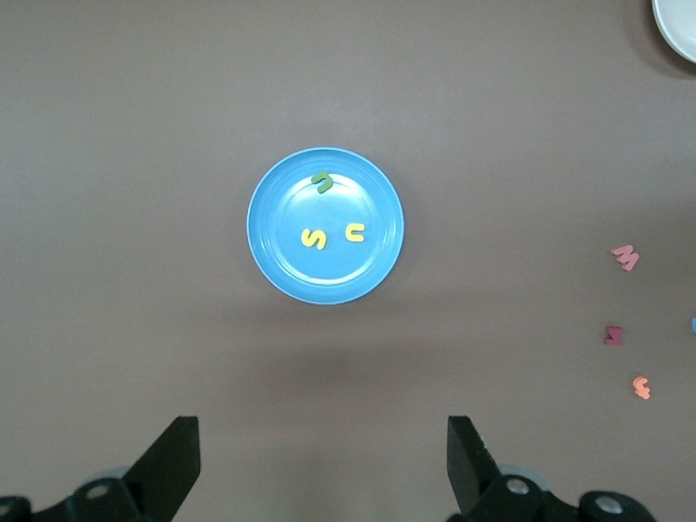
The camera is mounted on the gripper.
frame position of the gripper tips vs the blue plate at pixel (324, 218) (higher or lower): Lower
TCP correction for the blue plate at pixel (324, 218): Left by 2.5 cm / up by 9.0 cm
